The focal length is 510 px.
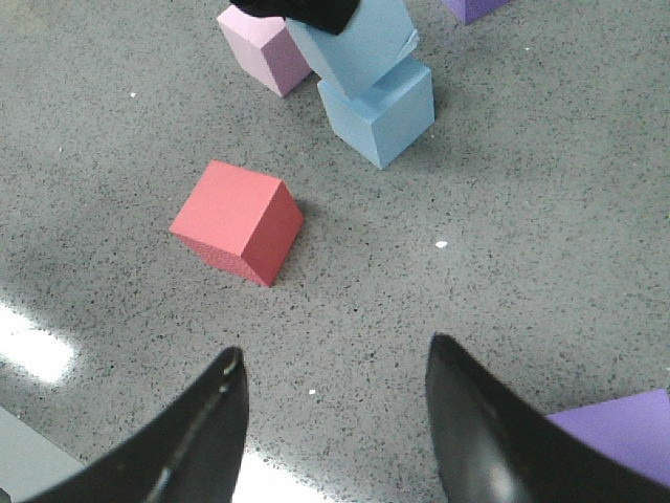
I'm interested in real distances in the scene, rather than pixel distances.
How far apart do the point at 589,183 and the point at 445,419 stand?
336 mm

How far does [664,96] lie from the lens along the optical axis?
0.39m

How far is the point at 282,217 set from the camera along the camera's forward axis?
1.225 ft

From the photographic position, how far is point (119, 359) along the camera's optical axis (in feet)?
1.29

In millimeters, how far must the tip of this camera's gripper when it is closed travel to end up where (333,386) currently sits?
241

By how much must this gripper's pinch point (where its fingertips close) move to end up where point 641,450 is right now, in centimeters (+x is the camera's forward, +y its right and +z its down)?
(12.6, 14.1, 6.6)

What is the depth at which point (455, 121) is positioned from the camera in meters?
0.42

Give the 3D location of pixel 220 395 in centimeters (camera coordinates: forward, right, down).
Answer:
(9.1, -2.0, 2.8)

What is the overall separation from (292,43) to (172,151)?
14.5 cm

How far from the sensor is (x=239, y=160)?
1.476 feet

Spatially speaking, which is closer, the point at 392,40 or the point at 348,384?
the point at 392,40

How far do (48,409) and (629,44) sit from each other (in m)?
0.53

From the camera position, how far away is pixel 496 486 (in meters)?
0.06

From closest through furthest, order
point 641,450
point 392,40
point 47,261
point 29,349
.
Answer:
point 641,450
point 392,40
point 29,349
point 47,261

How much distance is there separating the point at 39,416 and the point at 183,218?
187 millimetres

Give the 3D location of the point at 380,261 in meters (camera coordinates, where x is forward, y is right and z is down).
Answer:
(0.379, 0.036, 0.016)

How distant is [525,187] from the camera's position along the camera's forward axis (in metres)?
0.38

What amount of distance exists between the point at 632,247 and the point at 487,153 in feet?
0.39

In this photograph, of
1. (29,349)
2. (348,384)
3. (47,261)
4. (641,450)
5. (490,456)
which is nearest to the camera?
(490,456)

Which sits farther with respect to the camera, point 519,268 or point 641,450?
point 519,268

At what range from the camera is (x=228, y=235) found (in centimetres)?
34.6

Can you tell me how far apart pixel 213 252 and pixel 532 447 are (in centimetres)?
31.1

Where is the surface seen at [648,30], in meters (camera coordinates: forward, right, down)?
(0.416, 0.254, -0.167)

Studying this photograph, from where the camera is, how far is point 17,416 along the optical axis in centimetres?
39.0

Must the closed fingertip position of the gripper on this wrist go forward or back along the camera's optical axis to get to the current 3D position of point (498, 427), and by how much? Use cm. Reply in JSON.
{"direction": "back", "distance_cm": 3.9}

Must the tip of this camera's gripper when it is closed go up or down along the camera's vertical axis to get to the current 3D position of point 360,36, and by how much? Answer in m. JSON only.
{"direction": "up", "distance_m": 0.153}

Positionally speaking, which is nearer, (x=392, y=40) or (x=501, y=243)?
(x=392, y=40)
